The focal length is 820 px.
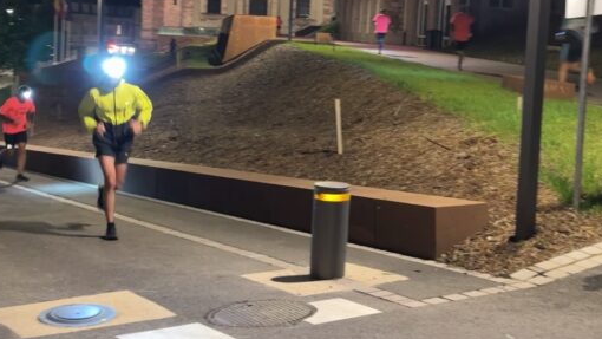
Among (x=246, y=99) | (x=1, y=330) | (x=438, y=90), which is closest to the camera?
(x=1, y=330)

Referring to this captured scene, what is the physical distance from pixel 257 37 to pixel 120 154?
20248 mm

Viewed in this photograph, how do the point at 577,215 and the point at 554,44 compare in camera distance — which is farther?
the point at 554,44

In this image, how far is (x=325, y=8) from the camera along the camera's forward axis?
76.4 m

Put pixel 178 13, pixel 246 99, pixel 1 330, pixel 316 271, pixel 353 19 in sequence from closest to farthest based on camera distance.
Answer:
pixel 1 330 < pixel 316 271 < pixel 246 99 < pixel 353 19 < pixel 178 13

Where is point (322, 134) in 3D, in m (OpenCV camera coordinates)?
(0.41, -0.66, 15.21)

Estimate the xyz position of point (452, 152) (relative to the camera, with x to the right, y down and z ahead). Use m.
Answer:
(2.08, -0.22, 11.09)

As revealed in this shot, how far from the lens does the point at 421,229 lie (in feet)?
27.4

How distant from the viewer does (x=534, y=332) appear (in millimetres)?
5611

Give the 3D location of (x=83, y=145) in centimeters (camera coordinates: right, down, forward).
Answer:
(-665, -76, 2591)

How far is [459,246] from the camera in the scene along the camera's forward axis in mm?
8327

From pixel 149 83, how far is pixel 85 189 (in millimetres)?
13405

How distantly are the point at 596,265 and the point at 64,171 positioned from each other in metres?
14.8

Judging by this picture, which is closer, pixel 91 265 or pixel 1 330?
pixel 1 330

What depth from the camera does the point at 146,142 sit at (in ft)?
67.4

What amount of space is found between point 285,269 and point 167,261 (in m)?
1.21

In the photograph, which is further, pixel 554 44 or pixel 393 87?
pixel 554 44

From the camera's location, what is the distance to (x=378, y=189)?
9.81 meters

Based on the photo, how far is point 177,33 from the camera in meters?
70.5

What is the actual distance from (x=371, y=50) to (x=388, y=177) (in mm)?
22011

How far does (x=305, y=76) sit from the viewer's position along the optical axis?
68.0ft

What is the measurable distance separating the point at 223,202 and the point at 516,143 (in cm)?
429

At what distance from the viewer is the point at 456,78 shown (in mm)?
18066
